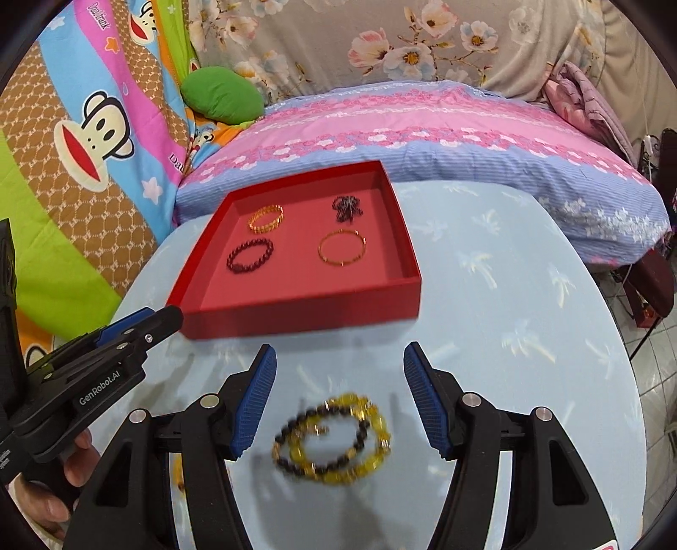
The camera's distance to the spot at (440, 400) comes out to 3 in.
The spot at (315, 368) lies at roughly 8 in from the camera.
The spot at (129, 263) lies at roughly 14 in from the camera.
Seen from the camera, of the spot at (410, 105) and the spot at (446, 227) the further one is the spot at (410, 105).
